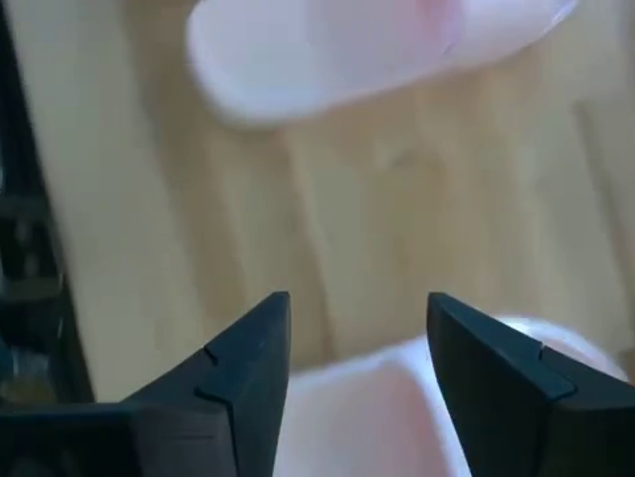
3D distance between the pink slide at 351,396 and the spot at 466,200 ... 13.2 cm
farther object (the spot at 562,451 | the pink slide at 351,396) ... The pink slide at 351,396
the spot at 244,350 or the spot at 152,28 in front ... The spot at 244,350
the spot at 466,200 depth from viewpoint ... 25.2 cm
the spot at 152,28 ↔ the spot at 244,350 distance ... 24.7 cm
